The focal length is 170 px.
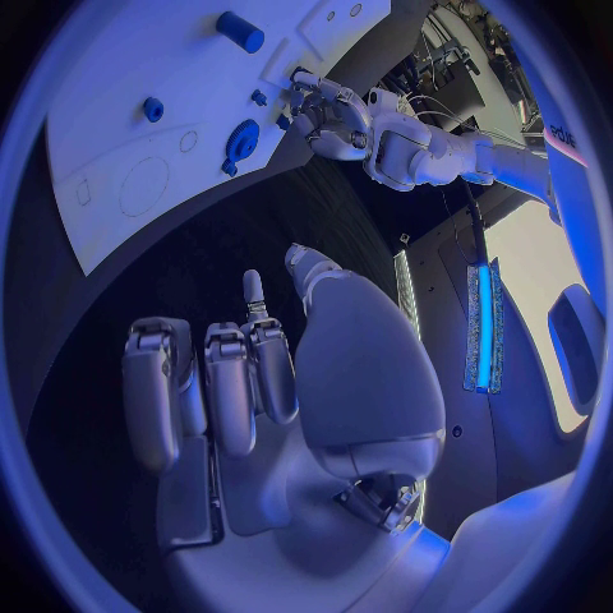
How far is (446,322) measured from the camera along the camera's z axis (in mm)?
1302

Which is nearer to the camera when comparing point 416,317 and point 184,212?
point 184,212

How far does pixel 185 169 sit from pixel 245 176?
21.0cm

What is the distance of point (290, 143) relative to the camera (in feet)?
1.290

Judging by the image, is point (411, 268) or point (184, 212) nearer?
point (184, 212)

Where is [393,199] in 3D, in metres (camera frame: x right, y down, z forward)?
(1.409, -1.305, 2.220)

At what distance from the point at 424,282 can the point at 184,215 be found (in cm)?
232.2

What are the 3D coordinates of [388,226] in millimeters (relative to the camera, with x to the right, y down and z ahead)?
(1394, -1023, 2439)

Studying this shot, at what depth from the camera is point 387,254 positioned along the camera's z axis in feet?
8.354

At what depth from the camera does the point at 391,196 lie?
221.0 centimetres

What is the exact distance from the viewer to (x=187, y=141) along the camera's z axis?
13.0cm

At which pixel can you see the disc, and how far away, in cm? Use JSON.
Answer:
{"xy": [242, 137], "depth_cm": 19.2}

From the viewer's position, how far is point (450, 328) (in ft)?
4.059

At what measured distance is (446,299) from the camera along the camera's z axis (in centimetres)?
141.5

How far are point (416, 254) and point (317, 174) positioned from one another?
5.681ft

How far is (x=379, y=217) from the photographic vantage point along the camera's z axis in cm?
243.2

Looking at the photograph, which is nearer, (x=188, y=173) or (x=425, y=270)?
(x=188, y=173)

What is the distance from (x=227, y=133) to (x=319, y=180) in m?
1.668
